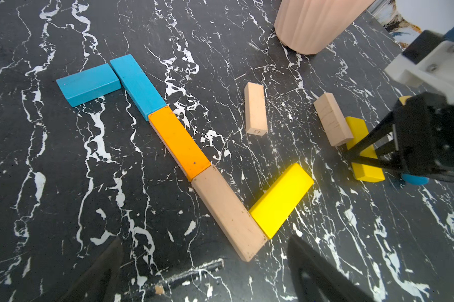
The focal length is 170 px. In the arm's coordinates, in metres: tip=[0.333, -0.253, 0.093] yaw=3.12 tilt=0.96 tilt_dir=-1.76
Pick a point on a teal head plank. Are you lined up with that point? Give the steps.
Teal head plank: pixel (88, 84)
Spot straight below the gripper: (186, 242)
Error right in the image ≈ -0.122 m
Error up in the image ≈ 0.154 m
Image right, in the arm's axes = (cos(yaw), sin(yaw)) = (cos(3.12), sin(3.12)) = (-1.000, 0.022)
Image up, in the arm's axes = (-sin(yaw), cos(yaw)) = (-0.022, -1.000)
Move = error right · image right + error up · image up = -0.122 · (-1.000, 0.022) + 0.154 · (-0.022, -1.000) = (0.119, -0.157) m
New position = tip + move = (0.333, -0.253) + (0.119, -0.157) = (0.452, -0.410) m
Distance to move = √(0.119² + (-0.157)²) = 0.197 m
Lined up (within 0.02 m)? 0.197 ≥ 0.02, so no
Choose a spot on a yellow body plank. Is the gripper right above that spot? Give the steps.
Yellow body plank: pixel (280, 200)
Spot straight below the gripper: (186, 242)
Error right in the image ≈ 0.098 m
Error up in the image ≈ 0.037 m
Image right, in the arm's axes = (cos(yaw), sin(yaw)) = (cos(3.12), sin(3.12)) = (-1.000, 0.022)
Image up, in the arm's axes = (-sin(yaw), cos(yaw)) = (-0.022, -1.000)
Move = error right · image right + error up · image up = 0.098 · (-1.000, 0.022) + 0.037 · (-0.022, -1.000) = (-0.099, -0.035) m
New position = tip + move = (0.333, -0.253) + (-0.099, -0.035) = (0.234, -0.288) m
Distance to move = √((-0.099)² + (-0.035)²) = 0.105 m
Lined up (within 0.02 m)? 0.105 ≥ 0.02, so no
